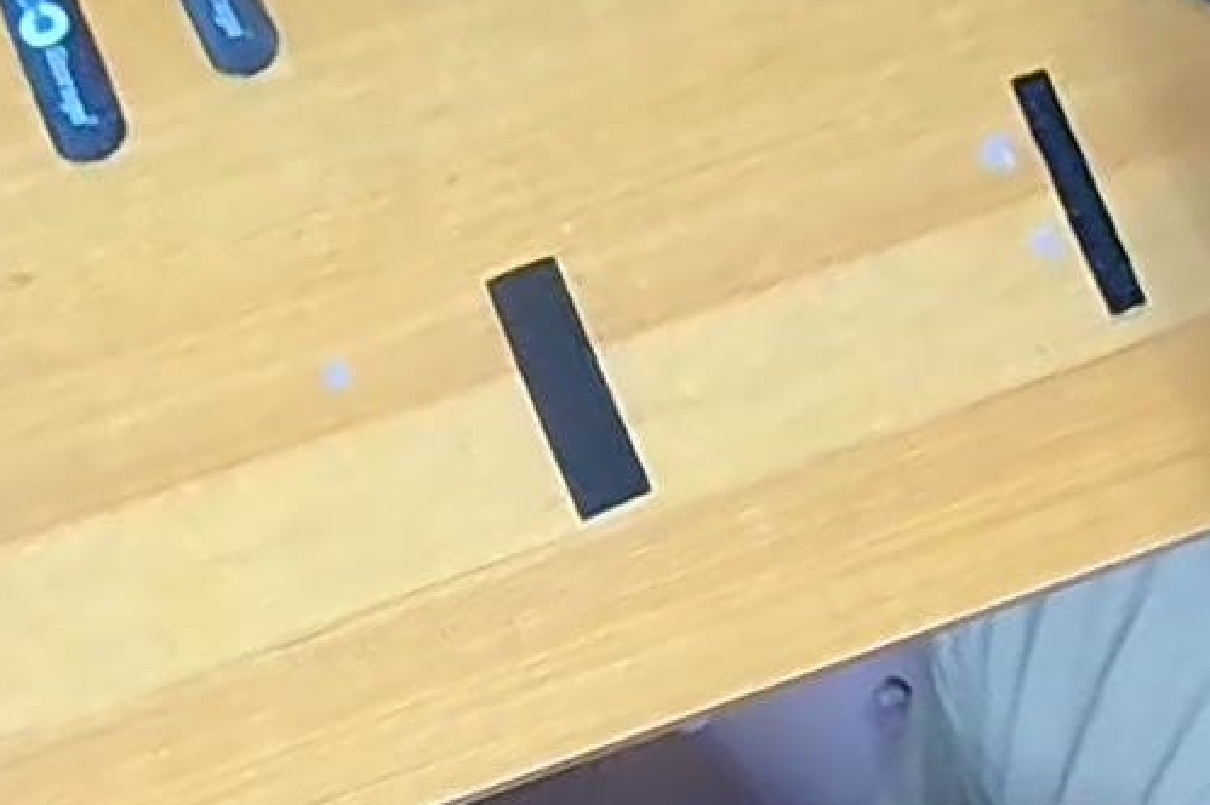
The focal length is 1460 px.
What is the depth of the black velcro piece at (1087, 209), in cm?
38.3
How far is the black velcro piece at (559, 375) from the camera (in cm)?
37.3
